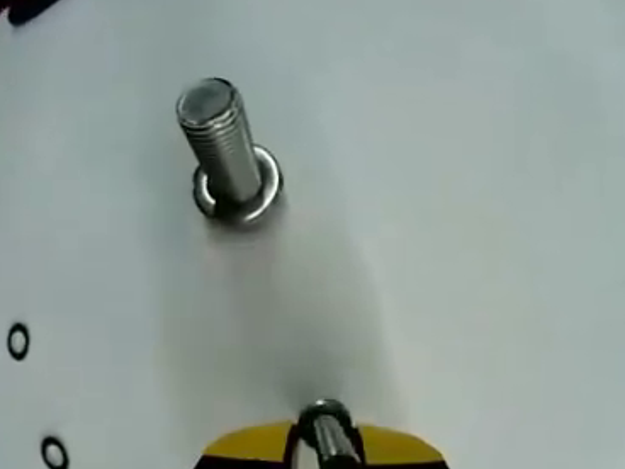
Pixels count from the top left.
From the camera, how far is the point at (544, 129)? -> I'd estimate 6.9in.
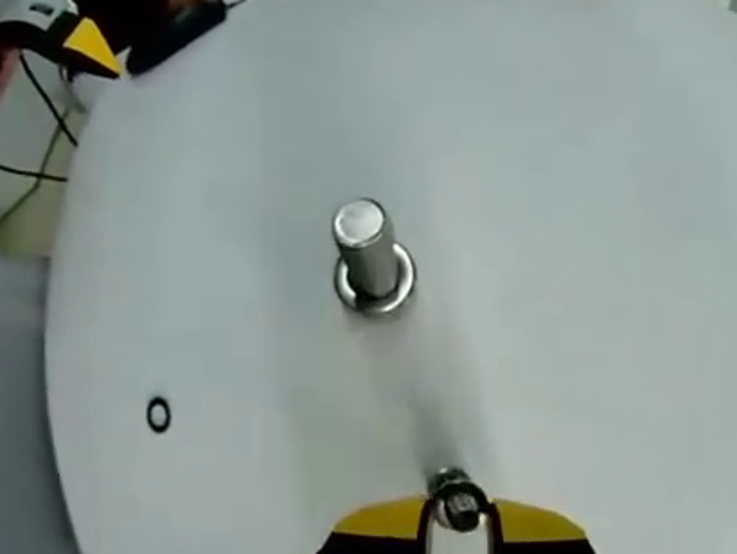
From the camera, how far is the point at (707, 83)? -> I'd estimate 8.7in.
